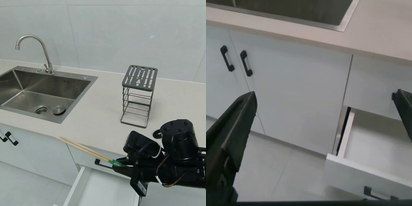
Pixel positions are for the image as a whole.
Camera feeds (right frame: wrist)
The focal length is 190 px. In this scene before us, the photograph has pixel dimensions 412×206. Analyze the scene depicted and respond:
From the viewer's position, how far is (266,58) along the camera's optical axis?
2.024 feet

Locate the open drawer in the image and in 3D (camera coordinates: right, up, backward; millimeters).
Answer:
[381, 149], at (287, -184, -747)

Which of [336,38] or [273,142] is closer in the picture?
[336,38]

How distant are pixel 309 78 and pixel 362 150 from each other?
361 millimetres

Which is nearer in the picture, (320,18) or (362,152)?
(320,18)

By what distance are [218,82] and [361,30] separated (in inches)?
24.36

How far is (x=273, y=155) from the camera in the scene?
1.100 metres

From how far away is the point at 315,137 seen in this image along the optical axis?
2.926ft

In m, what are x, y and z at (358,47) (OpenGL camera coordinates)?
(0.125, 0.141, -0.478)

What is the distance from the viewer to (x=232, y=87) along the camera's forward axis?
2.680ft

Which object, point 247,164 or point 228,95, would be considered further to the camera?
point 247,164

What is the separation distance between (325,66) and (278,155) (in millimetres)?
718

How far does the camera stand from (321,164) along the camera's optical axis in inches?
42.36

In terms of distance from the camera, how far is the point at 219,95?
89.8cm

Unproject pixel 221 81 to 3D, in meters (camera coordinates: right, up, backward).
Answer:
(-0.374, 0.094, -0.807)

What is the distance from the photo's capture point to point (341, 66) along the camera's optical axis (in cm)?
54.1

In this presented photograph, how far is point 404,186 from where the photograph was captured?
1.663 feet

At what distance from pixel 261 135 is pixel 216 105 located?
32.3 cm
